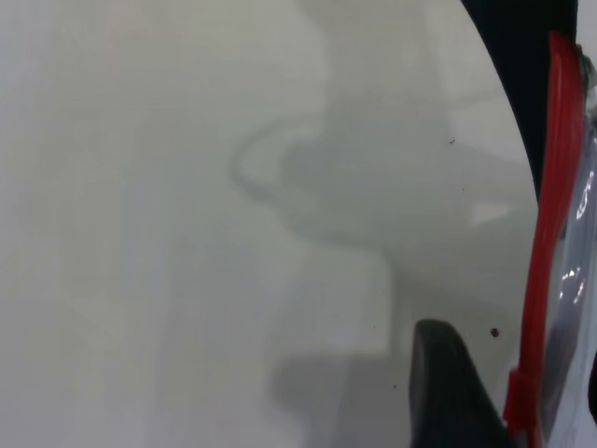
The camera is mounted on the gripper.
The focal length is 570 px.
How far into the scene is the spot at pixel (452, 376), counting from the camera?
Looks like 10.1 centimeters.
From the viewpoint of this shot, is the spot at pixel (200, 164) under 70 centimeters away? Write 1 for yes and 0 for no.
1
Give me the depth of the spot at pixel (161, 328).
Maybe 32.8 centimeters.
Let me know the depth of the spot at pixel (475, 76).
35.7 centimeters or so.
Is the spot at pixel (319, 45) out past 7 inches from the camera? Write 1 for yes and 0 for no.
1
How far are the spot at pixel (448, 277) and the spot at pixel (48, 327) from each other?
Approximately 23.0 centimeters.
